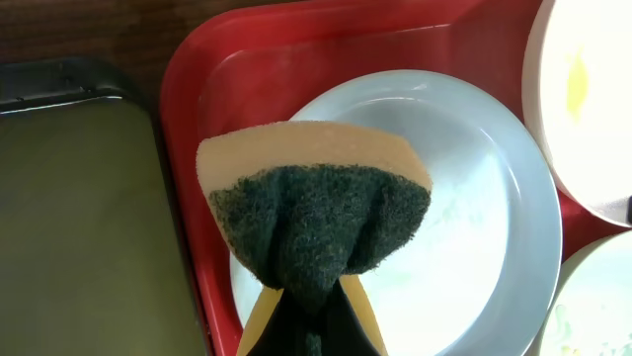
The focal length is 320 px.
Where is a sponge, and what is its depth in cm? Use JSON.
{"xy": [317, 186], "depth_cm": 6.9}
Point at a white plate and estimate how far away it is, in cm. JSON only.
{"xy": [459, 290], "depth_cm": 19.6}
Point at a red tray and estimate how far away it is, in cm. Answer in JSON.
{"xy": [269, 54], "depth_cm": 17.0}
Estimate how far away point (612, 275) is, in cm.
21.6
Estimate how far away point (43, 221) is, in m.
0.152
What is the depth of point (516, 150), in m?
0.186
